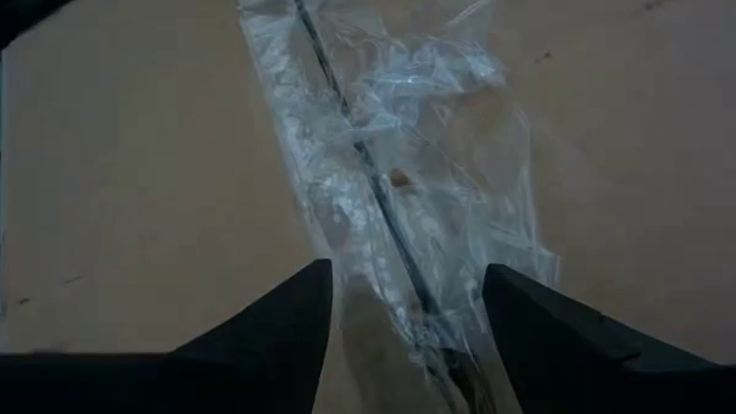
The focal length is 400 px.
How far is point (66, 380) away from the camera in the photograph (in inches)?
1.45

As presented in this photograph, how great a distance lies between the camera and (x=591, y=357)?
0.065 meters

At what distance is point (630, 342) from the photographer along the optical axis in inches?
2.57

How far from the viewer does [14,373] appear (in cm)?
3.6
